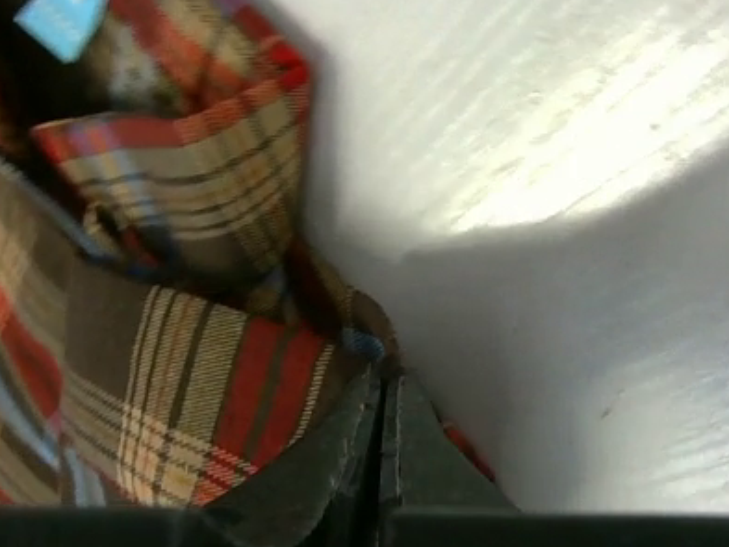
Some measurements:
Tell me how far into the scene the surface at <78, 63> sits, measured from the camera. Give it in cm.
Answer:
22.1 cm
how far between the surface at <349, 510> and the surface at <308, 342>
Give it in cm.
Answer:
9.0 cm
Checking: how far is the surface at <349, 510> from my camera right now, in cm?
Answer:
7.9 cm
